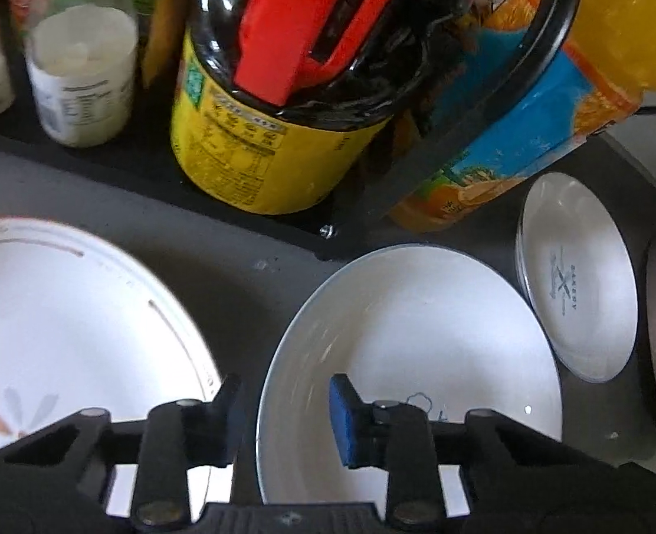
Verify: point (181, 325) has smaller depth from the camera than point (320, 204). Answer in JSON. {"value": true}
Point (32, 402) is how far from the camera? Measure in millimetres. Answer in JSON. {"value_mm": 166}
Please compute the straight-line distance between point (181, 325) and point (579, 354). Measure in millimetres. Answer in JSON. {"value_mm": 301}
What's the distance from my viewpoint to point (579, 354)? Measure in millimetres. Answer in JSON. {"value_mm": 310}
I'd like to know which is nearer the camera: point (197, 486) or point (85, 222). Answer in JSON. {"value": "point (197, 486)"}
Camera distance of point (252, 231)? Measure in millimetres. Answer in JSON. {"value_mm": 244}
